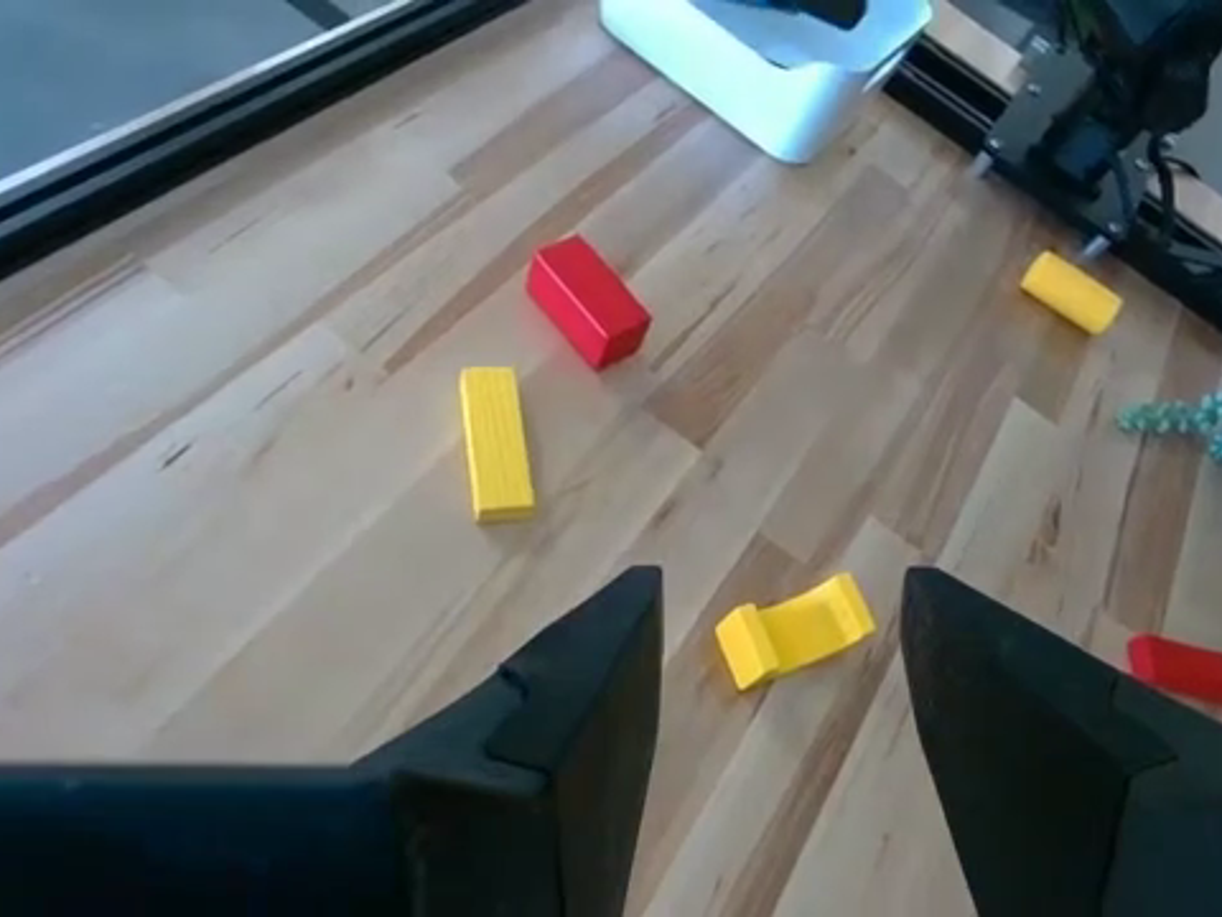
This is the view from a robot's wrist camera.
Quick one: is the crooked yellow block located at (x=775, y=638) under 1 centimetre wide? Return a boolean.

false

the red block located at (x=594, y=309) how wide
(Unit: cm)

3.8

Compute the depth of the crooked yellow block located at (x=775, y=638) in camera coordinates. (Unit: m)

0.363

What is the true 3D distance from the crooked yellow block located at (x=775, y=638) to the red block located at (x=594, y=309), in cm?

17.9

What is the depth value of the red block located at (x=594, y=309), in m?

0.402

